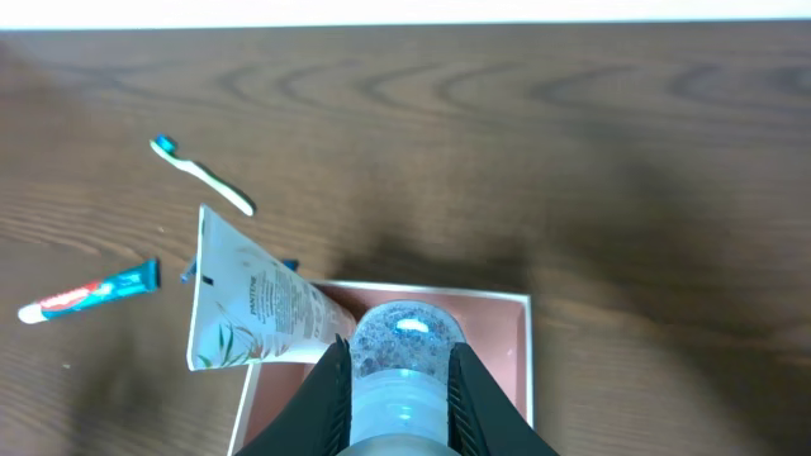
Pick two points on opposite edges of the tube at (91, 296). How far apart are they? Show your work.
True size ~ 15.7 cm
Edge pixels: (24, 322), (159, 272)
Size in the image = sqrt((159 - 24)**2 + (322 - 272)**2) = 144 px
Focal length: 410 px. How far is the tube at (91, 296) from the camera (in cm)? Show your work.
Distance = focal length * true size / size in the image = 410 * 15.7 / 144 = 44.7 cm
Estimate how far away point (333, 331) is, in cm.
30.3
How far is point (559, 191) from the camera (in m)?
0.40
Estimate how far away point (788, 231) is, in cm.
34.6
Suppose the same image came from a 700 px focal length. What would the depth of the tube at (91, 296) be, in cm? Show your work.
Distance = focal length * true size / size in the image = 700 * 15.7 / 144 = 76.3 cm
